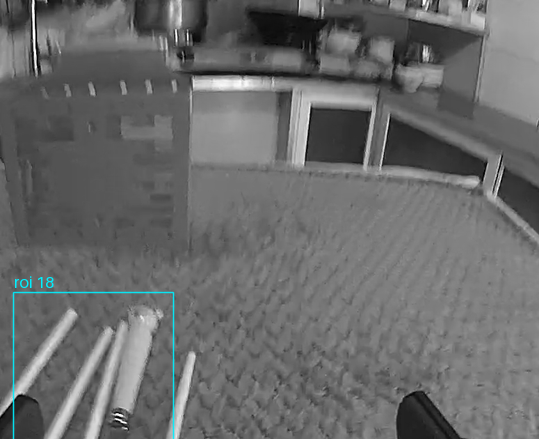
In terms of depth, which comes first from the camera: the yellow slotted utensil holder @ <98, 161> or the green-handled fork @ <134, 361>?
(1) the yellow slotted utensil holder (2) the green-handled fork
2
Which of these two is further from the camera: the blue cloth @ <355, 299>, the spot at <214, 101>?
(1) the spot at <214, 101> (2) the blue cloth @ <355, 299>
1
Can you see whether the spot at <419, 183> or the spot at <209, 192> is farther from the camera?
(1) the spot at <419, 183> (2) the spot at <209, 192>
1
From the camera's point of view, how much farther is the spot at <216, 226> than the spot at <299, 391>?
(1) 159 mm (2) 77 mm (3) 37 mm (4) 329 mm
1
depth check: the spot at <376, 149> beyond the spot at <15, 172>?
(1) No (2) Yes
2
